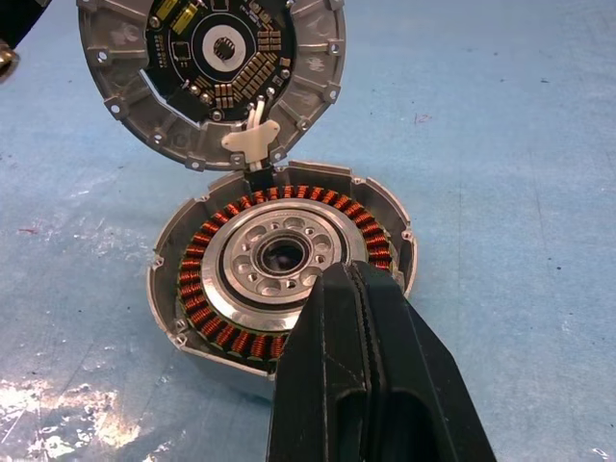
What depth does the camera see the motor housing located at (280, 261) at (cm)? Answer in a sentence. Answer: The motor housing located at (280, 261) has a depth from the camera of 15.1 centimeters.
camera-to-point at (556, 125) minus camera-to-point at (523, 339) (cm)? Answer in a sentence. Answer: The depth of the point at (556, 125) minus the depth of the point at (523, 339) comes out to 7.9 centimeters.
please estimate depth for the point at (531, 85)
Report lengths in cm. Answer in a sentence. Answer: The estimated depth of the point at (531, 85) from the camera is 25.8 centimeters.
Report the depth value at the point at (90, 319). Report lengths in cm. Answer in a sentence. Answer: From the lens, the point at (90, 319) is about 17.2 centimeters away.
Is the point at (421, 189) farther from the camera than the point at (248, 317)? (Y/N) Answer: Y.
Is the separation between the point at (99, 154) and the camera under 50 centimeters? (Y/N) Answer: Y.
